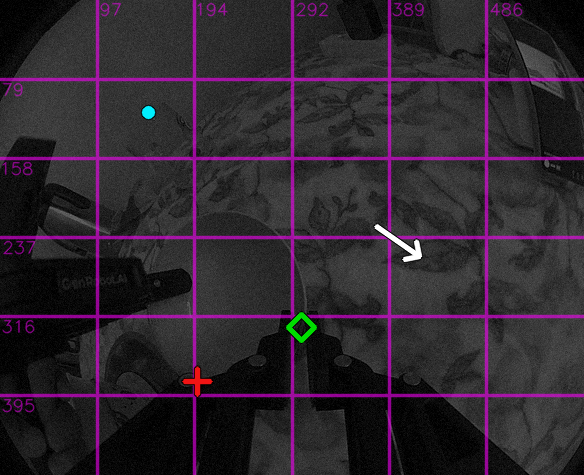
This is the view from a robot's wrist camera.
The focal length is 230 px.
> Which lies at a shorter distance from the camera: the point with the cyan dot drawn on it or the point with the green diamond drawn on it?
the point with the green diamond drawn on it
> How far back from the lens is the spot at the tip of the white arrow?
13.0 cm
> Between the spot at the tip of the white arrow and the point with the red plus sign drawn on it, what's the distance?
13.9 cm
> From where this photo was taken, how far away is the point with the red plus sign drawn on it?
6.4 cm
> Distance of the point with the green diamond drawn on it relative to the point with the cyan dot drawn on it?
50.9 cm
